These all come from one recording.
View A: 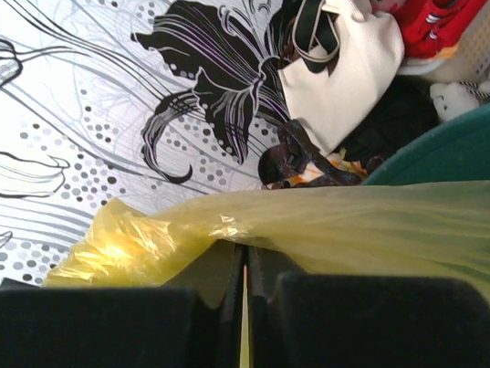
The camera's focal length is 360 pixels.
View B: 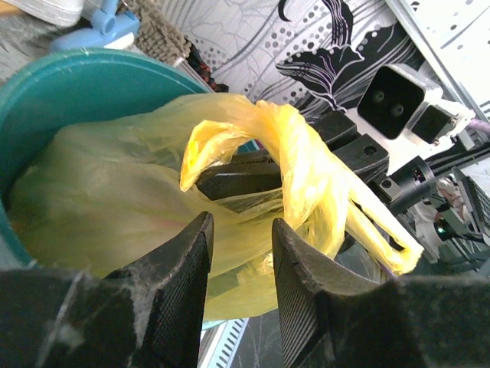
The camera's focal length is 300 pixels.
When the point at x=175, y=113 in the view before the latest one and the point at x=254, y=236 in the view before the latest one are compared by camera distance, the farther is the point at x=175, y=113 in the view before the latest one.
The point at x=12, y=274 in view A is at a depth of 0.64 m.
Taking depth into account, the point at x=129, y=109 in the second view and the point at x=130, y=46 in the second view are 0.46 m apart.
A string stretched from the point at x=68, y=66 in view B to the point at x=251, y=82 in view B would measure 0.65 m.
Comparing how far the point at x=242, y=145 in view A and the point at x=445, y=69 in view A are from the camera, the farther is the point at x=242, y=145 in view A.
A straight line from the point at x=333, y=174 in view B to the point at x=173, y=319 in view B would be 0.11 m long.
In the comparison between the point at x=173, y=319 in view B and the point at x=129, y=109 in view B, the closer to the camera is the point at x=173, y=319 in view B.
